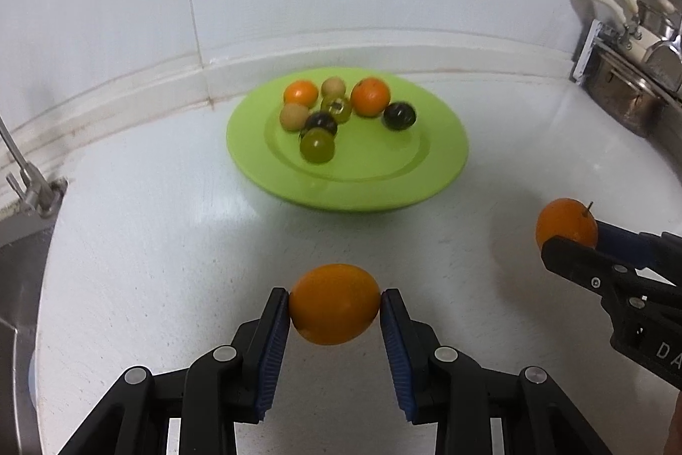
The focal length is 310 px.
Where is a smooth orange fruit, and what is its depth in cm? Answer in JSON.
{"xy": [334, 302], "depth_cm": 10.4}
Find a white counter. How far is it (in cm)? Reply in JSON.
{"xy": [149, 239], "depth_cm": 20.3}
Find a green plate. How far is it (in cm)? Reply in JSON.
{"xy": [387, 183], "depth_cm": 22.9}
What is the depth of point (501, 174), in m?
0.26
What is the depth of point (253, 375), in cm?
7.0
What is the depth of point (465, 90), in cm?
36.6
